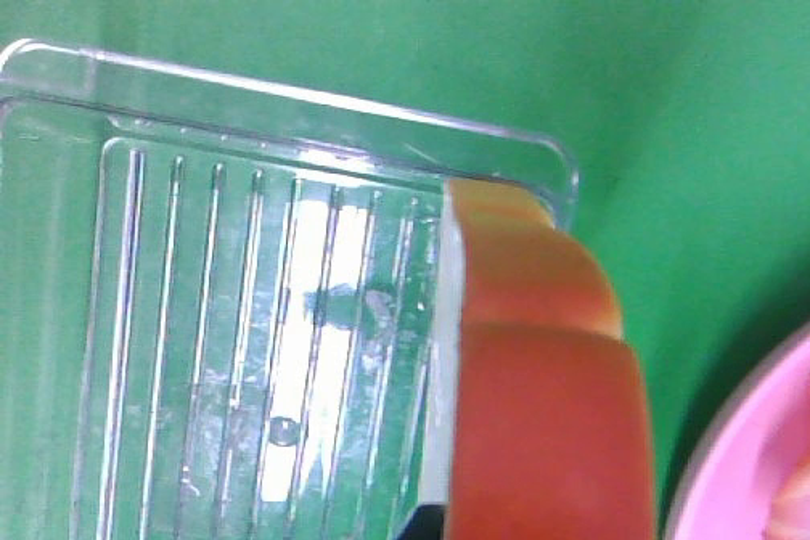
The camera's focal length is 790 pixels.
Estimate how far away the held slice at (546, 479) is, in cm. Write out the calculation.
Actual size ≈ 1.9 cm
Opposite edges: (453, 475), (652, 484)
Size in the image = √((652 - 453)² + (484 - 475)²) = 199 px
Distance from the camera = focal length · actual size / size in the image = 790 · 1.9 / 199 = 7.5 cm
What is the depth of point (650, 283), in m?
0.249
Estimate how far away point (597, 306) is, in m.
0.089
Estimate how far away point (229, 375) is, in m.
0.242
